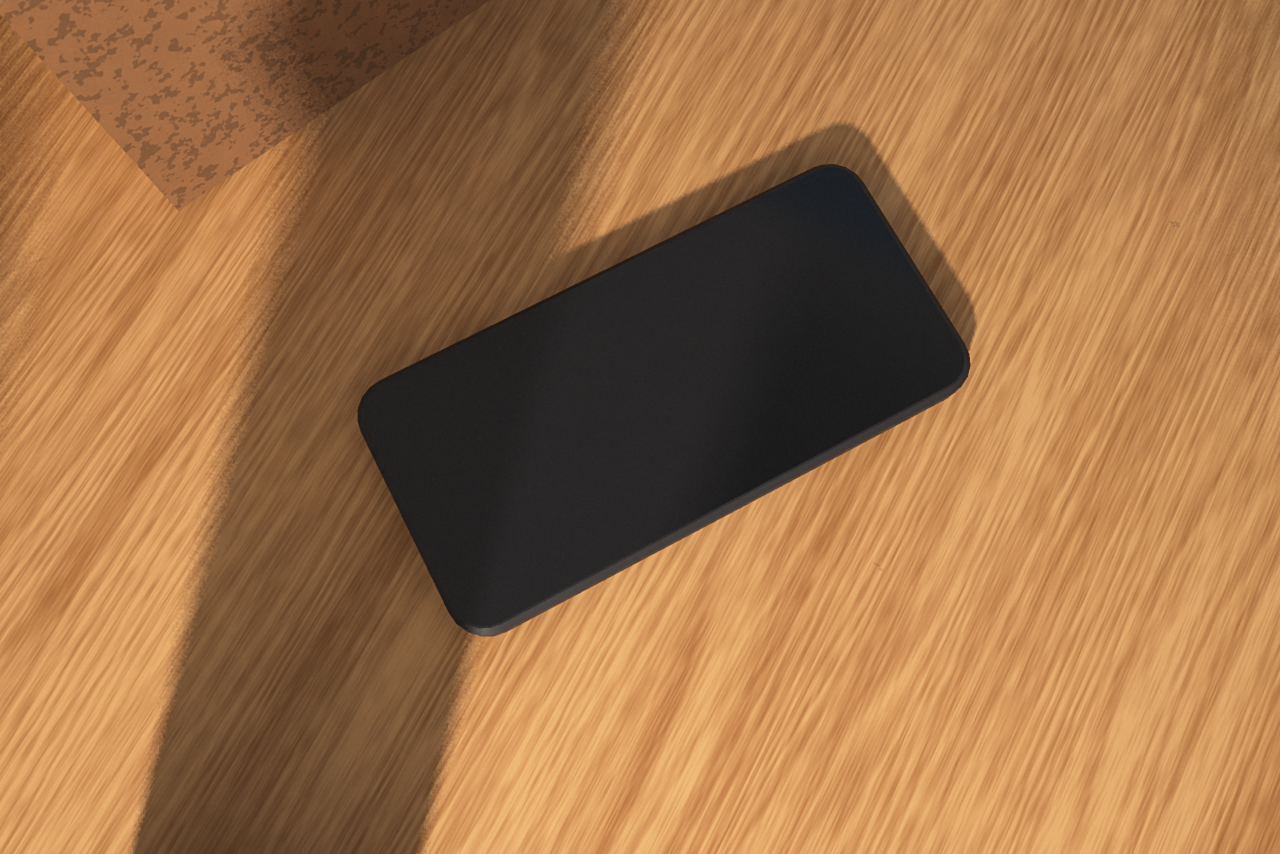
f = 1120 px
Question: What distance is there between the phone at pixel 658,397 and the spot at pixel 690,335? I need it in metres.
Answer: 0.018 m

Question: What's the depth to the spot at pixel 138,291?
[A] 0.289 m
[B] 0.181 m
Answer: A

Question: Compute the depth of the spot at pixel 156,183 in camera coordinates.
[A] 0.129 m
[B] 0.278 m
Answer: B

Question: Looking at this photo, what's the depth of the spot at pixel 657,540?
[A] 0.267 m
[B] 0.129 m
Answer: A

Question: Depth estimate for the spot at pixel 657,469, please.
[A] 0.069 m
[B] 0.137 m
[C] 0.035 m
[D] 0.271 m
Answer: D

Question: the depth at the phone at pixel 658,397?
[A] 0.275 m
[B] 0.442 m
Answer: A

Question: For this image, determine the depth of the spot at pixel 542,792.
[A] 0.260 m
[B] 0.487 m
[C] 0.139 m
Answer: A

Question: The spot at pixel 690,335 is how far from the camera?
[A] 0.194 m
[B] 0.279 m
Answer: B

